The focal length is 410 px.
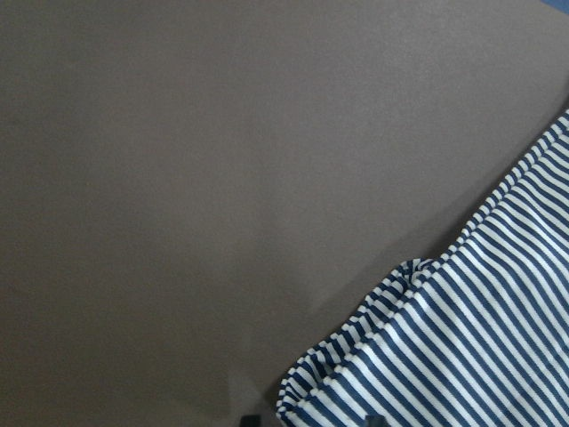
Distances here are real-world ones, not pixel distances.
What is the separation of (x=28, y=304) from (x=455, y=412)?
0.603 feet

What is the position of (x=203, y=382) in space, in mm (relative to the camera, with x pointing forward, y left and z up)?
(171, 34, -69)

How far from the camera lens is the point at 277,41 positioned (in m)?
0.195

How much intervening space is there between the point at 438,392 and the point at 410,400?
0.046 ft

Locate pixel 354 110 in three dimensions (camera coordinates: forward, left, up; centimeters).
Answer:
(20.0, -3.4, 5.1)

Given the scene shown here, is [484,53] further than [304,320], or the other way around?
[484,53]

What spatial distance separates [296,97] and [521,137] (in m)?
0.124

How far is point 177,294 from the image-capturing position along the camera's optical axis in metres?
0.173

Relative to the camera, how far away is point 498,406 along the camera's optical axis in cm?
19.0

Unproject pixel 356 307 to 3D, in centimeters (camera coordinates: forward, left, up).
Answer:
(19.0, -3.3, -4.2)

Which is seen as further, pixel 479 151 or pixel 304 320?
pixel 479 151

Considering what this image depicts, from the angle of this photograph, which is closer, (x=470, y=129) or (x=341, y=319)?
(x=341, y=319)

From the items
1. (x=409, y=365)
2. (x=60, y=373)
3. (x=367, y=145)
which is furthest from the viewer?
(x=367, y=145)

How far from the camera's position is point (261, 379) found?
6.96 inches

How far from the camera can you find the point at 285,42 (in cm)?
19.6

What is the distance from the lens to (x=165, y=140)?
0.179 metres

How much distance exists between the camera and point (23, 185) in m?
0.164

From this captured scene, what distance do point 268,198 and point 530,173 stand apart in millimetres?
138

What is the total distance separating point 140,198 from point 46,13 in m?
0.088

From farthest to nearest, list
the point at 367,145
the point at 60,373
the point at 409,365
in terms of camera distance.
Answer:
the point at 367,145 > the point at 409,365 > the point at 60,373

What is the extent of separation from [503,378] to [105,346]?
0.582 feet

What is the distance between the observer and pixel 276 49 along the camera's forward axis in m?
0.195

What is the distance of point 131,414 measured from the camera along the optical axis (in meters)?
0.164
